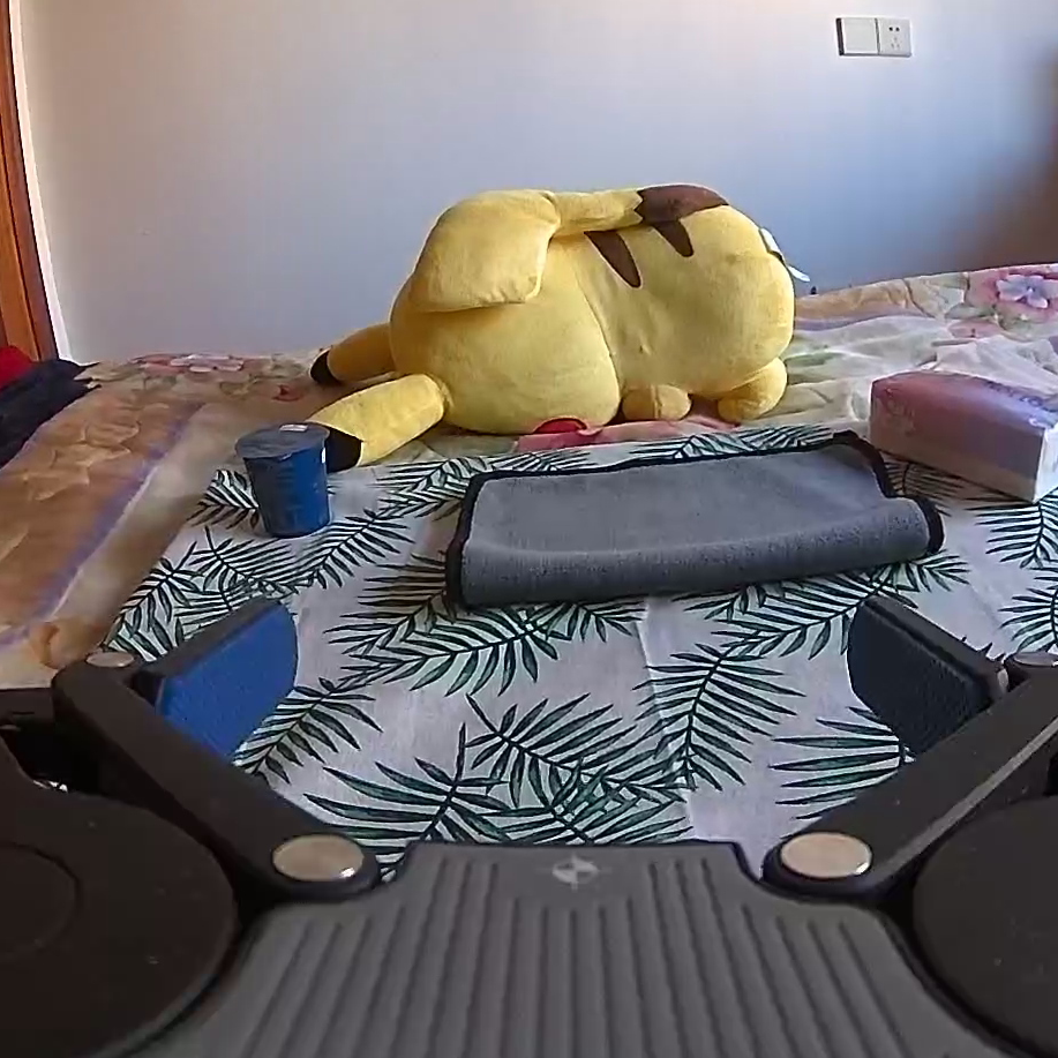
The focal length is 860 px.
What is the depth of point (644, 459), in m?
0.653
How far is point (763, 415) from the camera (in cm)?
80.7
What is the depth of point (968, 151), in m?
1.727
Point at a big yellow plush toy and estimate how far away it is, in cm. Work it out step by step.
Pixel: (541, 308)
Opposite edges: (535, 191), (561, 418)
Size in pixels = √((561 − 535)² + (418 − 191)²) = 228 px
Physical size ≈ 21.2 cm
Depth = focal length × physical size / size in pixels = 860 × 21.2 / 228 = 80.0 cm
